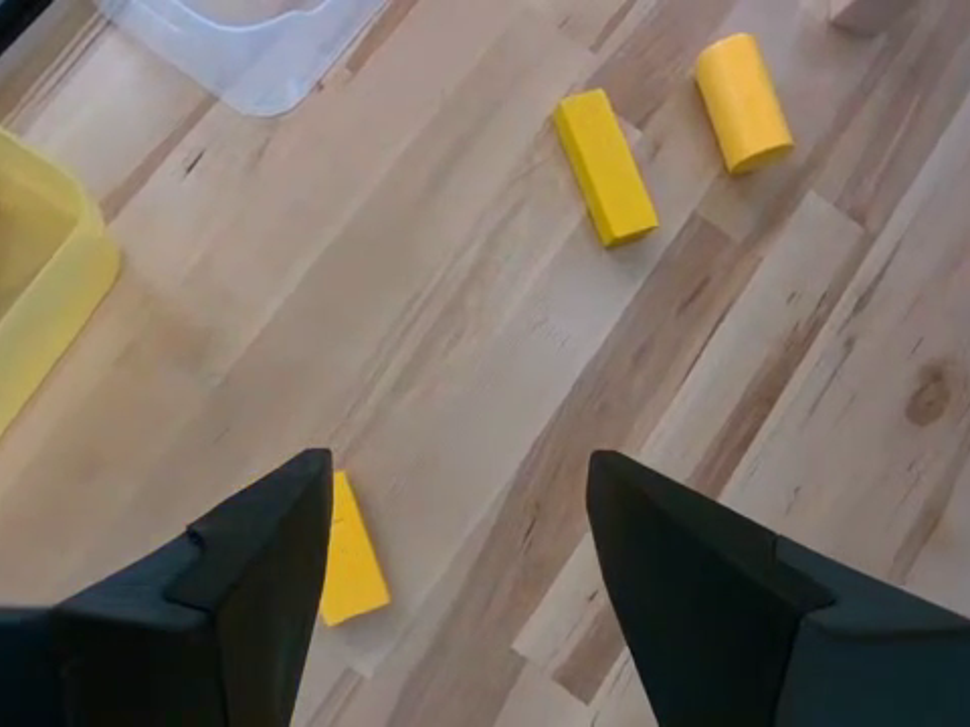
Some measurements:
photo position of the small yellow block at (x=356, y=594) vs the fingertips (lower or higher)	lower
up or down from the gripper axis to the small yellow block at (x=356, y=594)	down
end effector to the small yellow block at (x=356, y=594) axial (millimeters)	135
